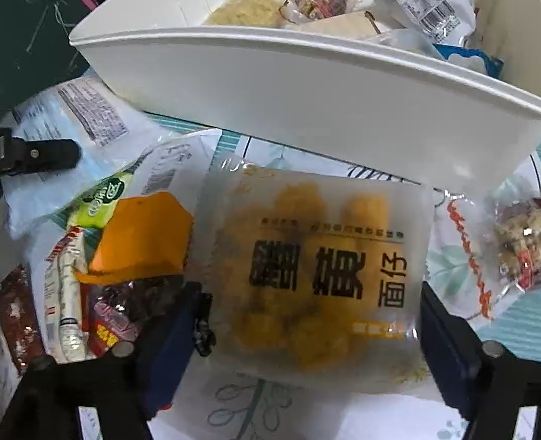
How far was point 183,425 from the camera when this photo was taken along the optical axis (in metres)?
0.13

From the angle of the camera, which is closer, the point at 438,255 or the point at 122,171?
the point at 438,255

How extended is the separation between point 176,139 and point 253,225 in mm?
108

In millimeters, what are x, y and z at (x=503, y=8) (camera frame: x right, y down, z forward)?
(183, -170, 154)

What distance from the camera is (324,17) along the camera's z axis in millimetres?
227

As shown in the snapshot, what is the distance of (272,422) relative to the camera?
0.12 metres

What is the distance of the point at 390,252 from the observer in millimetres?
104

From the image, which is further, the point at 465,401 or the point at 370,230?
the point at 370,230

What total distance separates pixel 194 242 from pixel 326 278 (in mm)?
60

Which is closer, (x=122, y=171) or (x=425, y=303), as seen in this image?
(x=425, y=303)

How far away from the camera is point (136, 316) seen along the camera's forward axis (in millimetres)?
138

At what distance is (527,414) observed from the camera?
0.09 metres

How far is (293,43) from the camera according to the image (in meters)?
0.10

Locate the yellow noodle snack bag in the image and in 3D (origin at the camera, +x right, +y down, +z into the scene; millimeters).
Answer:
[321, 259], at (18, 14, 109)

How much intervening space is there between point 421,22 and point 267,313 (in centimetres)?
23.0

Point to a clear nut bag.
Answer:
(536,248)

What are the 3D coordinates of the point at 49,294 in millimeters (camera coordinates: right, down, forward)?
(-124, 42, 138)

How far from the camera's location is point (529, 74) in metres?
0.11

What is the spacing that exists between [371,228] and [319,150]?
7.4cm
